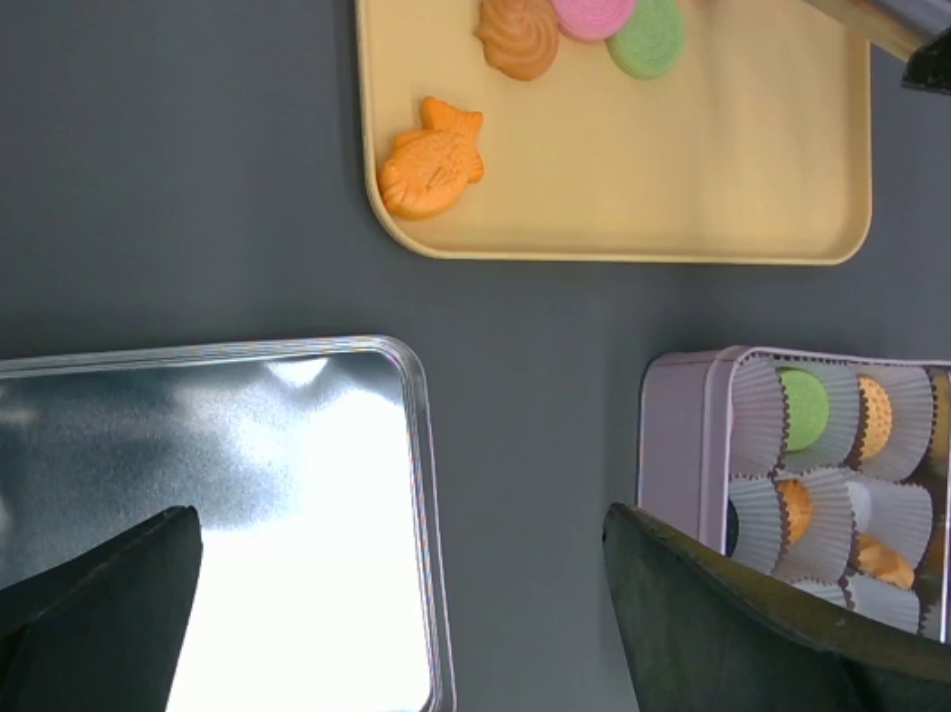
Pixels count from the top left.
Question: Suppose the irregular orange cookie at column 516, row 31 were carried across to the other side of the gripper. Would the gripper then be to the right of it, as the camera sees it?
Answer: yes

Question: With the camera's leftward direction counted as positive, is the sideways correction the gripper needs to line up with the irregular orange cookie negative or positive?
Answer: negative

